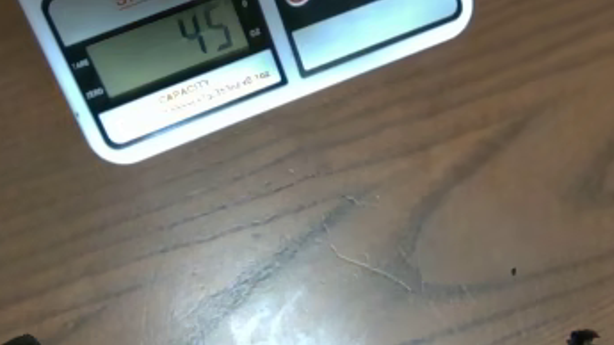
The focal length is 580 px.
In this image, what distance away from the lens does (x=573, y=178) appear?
0.26 metres

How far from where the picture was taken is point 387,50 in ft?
0.71

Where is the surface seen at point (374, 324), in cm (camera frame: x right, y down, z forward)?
(2.9, 6.5, 24.8)

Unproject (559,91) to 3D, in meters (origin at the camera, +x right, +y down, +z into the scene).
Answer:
(0.110, -0.035, 0.249)

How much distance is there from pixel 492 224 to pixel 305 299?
88 mm

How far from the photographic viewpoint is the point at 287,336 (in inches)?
9.49

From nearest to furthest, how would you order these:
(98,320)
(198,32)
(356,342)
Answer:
1. (198,32)
2. (98,320)
3. (356,342)

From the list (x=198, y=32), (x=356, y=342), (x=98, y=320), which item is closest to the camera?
(x=198, y=32)

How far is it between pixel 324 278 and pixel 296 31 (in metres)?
0.10

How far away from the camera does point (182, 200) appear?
0.737 ft

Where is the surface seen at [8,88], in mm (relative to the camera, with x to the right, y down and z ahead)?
(-107, -30, 207)

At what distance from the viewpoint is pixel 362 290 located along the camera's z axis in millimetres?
244

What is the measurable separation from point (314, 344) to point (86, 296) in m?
0.09

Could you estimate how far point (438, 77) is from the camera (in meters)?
0.24

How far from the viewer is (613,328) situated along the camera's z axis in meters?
0.27

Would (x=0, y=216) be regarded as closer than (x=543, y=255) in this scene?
Yes

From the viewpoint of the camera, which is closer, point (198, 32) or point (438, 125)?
point (198, 32)

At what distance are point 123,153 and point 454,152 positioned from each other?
0.13 meters

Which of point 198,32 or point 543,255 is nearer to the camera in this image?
point 198,32

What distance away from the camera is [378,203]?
0.24m

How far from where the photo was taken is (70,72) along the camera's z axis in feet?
0.63

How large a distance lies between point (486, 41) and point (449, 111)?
0.107ft

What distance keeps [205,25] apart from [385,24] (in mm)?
65
